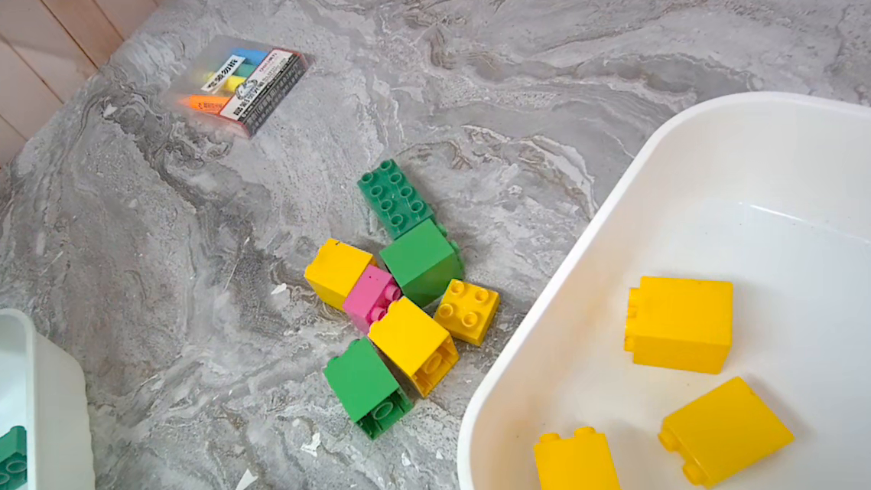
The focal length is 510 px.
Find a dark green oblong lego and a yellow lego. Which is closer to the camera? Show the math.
Dark green oblong lego: pixel (388, 191), depth ≈ 36.7 cm
Yellow lego: pixel (725, 431), depth ≈ 22.9 cm
Compare the depths: 22.9 < 36.7
Closer to the camera: yellow lego
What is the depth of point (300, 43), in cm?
53.2
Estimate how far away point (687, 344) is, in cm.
24.1
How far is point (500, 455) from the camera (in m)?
0.24
